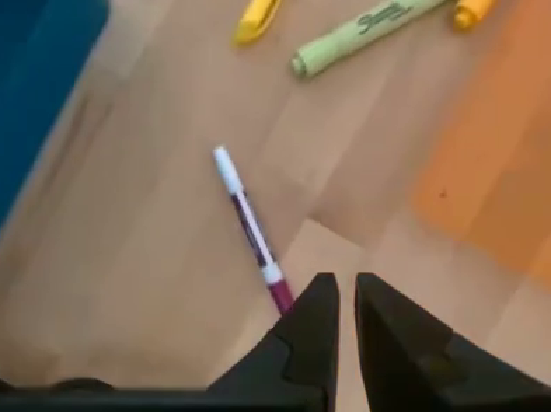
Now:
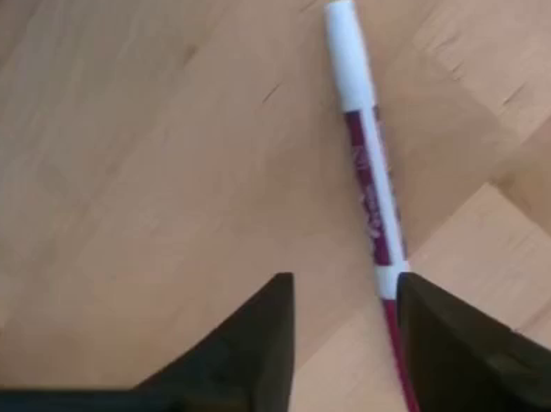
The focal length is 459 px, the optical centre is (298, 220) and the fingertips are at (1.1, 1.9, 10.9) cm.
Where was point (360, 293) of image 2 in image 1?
[258, 285]
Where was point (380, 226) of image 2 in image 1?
[258, 248]
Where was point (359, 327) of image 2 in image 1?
[264, 306]
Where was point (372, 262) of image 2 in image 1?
[258, 267]
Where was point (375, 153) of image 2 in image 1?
[247, 213]
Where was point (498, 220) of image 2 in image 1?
[318, 235]
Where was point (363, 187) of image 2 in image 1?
[246, 230]
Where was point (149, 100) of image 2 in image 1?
[133, 208]
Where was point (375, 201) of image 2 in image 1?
[252, 236]
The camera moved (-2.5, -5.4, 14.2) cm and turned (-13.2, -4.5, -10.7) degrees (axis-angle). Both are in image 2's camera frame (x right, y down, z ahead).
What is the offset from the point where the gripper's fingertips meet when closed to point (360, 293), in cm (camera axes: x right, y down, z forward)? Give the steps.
In image 1: (258, 285)
Lens distortion: small
Without the rotation = (258, 285) rotated by (13.2, 4.5, 10.7) degrees = (293, 174)
Shift in y = 174 - 293 = -119 px
Pixels from centre = 174 - 220 = -46 px
Depth = (focal length * move down - pixels from centre * move ahead) / shift = (459 * (-5.4) - (-46) * 14.2) / (-119) = (-2478.6 - (-653.2)) / (-119) = -1825.4 / (-119) = 15.3 cm
Right of the camera = (x - centre x) * depth / focal length = (360 - 298) * 15.3 / 459 = 2.1 cm
Down from the camera = (y - centre y) * depth / focal length = (293 - 220) * 15.3 / 459 = 2.4 cm
From the fingertips = (right, down, depth) - fingertips = (2.1, 2.4, 15.3) - (1.1, 1.9, 10.9) = (1.0, 0.5, 4.4) cm
Between the fingers? no
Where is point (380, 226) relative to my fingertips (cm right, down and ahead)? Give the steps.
In image 1: (258, 248)
Lens distortion: small
Without the rotation = (258, 248) rotated by (13.2, 4.5, 10.7) degrees = (299, 137)
Shift in y = 137 - 226 = -89 px
Pixels from centre = 137 - 220 = -83 px
Depth = (focal length * move down - pixels from centre * move ahead) / shift = (459 * (-5.4) - (-83) * 14.2) / (-89) = (-2478.6 - (-1178.6)) / (-89) = -1300 / (-89) = 14.6 cm
Right of the camera = (x - centre x) * depth / focal length = (380 - 298) * 14.6 / 459 = 2.6 cm
Down from the camera = (y - centre y) * depth / focal length = (226 - 220) * 14.6 / 459 = 0.2 cm
From the fingertips = (right, down, depth) - fingertips = (2.6, 0.2, 14.6) - (1.1, 1.9, 10.9) = (1.5, -1.7, 3.7) cm
Between the fingers? no
